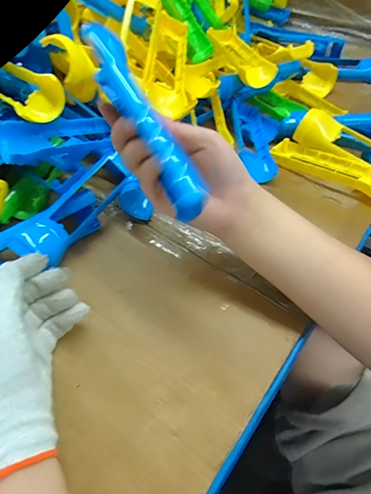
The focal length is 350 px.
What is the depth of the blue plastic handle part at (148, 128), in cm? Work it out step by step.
Edges: (86, 23), (199, 214)
True size ~ 16.3 cm
Size in the image = sqrt((199 - 86)**2 + (214 - 23)**2) = 222 px
Depth = focal length * true size / size in the image = 350 * 16.3 / 222 = 25.7 cm
